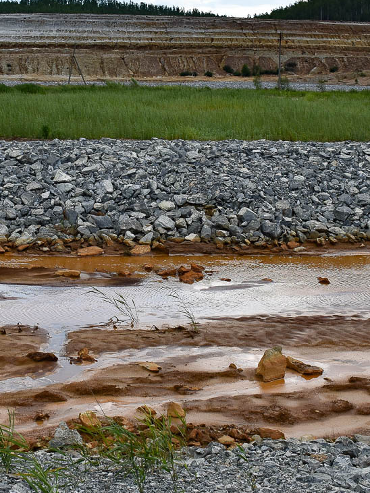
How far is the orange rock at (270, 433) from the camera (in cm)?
505.9
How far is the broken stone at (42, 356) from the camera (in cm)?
672.1
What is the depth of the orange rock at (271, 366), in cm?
634.4
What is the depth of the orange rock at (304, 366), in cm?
652.7
